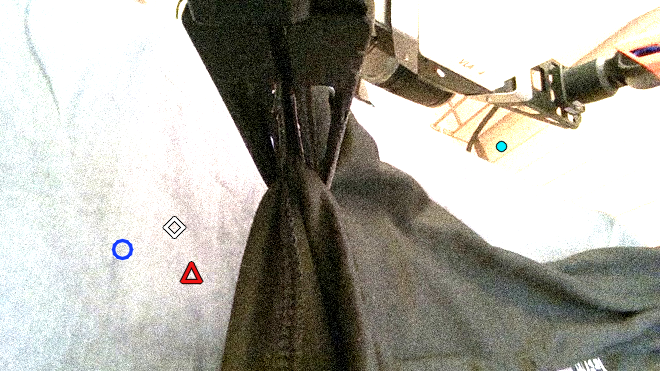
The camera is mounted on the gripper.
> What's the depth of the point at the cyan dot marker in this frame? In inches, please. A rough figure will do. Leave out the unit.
50
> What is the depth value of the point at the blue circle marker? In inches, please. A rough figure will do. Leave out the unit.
5
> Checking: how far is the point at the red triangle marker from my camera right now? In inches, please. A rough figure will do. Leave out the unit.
5
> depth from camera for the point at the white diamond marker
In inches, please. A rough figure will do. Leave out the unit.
5
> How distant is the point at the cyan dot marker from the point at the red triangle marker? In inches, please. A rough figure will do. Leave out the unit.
54
